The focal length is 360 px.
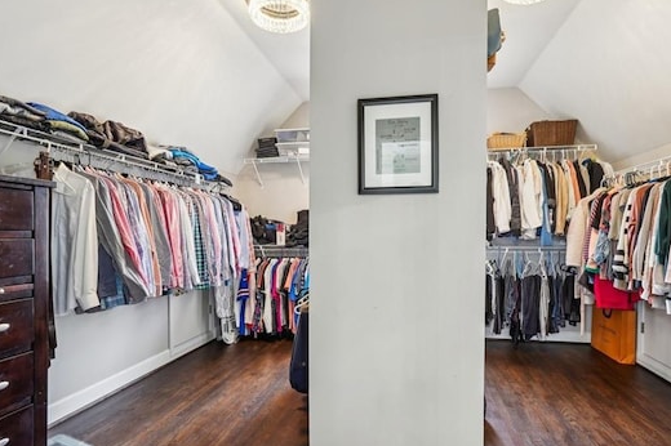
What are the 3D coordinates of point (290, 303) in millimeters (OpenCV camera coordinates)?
(-436, 802, 3589)

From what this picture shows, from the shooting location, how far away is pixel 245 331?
144 inches

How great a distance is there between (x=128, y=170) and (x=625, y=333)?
4.13 meters

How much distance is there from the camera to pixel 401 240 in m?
1.51

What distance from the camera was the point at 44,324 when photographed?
1528mm

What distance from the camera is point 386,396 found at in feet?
4.95

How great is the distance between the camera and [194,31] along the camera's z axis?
255 centimetres

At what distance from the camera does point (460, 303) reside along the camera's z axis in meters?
1.46

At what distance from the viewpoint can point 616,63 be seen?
8.42ft

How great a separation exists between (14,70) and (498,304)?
148 inches

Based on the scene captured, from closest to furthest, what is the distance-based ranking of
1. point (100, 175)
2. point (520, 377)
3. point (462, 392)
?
point (462, 392) < point (100, 175) < point (520, 377)

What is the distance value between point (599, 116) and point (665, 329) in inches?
70.7

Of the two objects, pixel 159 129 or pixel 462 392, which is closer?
pixel 462 392

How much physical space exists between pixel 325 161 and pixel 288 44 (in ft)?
6.38

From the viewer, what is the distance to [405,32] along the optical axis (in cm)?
152

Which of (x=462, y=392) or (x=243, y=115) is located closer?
(x=462, y=392)

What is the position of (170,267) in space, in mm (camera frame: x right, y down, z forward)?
(-1065, 292, 2376)

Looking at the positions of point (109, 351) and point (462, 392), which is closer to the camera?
point (462, 392)

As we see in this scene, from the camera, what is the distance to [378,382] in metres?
1.52

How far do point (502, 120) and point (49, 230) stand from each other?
4.04 meters

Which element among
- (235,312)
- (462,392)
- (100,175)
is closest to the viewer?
(462,392)

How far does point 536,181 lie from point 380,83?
7.46 ft

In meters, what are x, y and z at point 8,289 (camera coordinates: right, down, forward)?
(-1.24, 0.25, 1.40)
